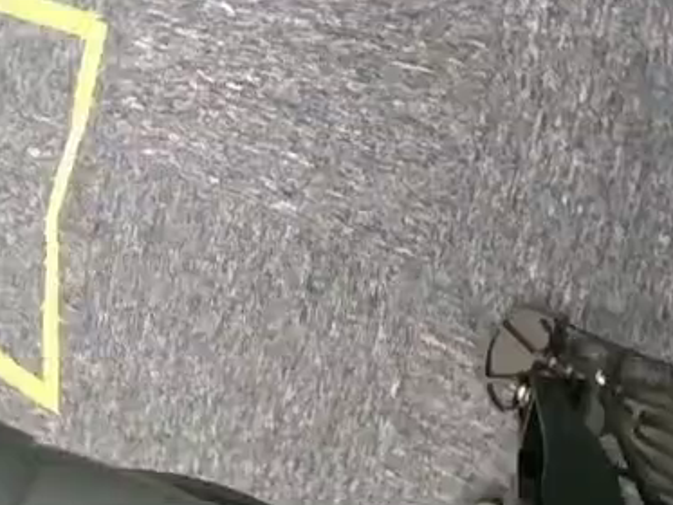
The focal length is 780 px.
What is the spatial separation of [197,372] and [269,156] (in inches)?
4.66

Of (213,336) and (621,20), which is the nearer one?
(621,20)

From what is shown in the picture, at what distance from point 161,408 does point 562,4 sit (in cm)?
28.7

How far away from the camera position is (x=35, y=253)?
0.489 metres

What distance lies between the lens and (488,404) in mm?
306

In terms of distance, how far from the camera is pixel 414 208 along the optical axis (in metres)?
0.321

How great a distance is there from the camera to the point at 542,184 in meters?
0.286

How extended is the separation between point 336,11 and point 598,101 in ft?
0.422

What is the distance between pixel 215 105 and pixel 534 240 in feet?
0.595

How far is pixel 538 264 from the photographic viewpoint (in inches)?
11.37

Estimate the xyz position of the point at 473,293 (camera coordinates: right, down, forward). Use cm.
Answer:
(5.5, 1.6, 30.7)

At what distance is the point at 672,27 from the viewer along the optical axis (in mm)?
251

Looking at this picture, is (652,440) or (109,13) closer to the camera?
(652,440)

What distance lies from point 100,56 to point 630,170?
0.306m

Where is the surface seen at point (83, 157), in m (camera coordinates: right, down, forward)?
(-0.143, -0.055, 0.455)

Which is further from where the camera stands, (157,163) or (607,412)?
(157,163)

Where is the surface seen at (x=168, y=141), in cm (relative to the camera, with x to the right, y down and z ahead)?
(-8.6, -5.9, 41.1)

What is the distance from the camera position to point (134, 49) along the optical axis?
0.423 metres

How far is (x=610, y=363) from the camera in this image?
0.885 ft

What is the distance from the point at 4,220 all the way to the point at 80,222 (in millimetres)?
79

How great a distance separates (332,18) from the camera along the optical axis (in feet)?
1.116
